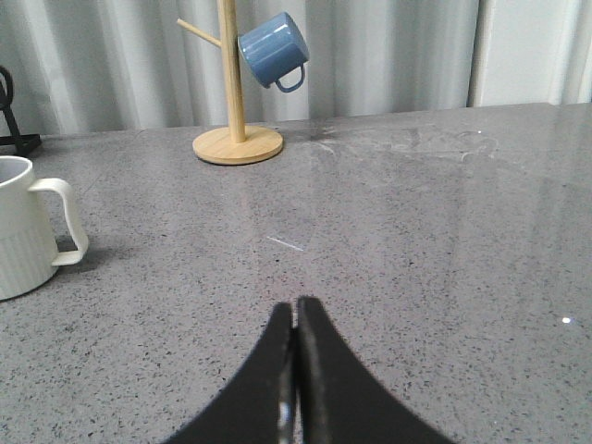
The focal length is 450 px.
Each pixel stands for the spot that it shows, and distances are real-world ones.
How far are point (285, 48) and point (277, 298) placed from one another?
1.098 ft

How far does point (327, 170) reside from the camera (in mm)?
560

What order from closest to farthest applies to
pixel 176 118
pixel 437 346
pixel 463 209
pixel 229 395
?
1. pixel 229 395
2. pixel 437 346
3. pixel 463 209
4. pixel 176 118

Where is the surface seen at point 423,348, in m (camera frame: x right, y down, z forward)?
(0.078, 0.086, 0.289)

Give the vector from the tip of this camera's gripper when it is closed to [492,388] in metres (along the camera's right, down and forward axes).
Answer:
(0.109, 0.068, 0.142)

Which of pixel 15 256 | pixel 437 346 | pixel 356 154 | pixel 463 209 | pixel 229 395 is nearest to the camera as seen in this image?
pixel 229 395

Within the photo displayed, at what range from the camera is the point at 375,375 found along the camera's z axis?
0.272m

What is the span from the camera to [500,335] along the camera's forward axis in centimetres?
29.5

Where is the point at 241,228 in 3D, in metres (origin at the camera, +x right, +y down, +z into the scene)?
(-0.057, 0.015, 0.443)

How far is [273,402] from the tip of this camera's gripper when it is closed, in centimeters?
4.6

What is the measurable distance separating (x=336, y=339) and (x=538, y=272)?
31.5cm

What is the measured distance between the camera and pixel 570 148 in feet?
1.888

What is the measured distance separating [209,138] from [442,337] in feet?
1.509

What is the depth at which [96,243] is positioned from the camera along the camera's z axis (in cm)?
43.2

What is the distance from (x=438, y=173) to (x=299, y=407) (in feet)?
1.557

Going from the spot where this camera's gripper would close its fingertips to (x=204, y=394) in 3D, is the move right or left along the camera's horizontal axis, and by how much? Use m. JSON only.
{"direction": "left", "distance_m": 0.056}

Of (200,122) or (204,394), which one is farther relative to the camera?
(200,122)

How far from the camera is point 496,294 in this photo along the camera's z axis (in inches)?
13.04

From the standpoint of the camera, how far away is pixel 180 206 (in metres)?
0.494

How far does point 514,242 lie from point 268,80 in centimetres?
34.5

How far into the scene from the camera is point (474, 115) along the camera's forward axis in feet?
2.382

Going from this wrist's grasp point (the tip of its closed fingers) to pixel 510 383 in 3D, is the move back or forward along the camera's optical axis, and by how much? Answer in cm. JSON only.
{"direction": "forward", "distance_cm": 14.4}

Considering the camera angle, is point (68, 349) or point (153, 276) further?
point (153, 276)

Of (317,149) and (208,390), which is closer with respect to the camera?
(208,390)

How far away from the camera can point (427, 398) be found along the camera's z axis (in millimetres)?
256

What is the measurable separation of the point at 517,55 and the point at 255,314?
636 mm

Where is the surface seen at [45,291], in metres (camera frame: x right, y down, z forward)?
(-0.204, 0.064, 0.367)
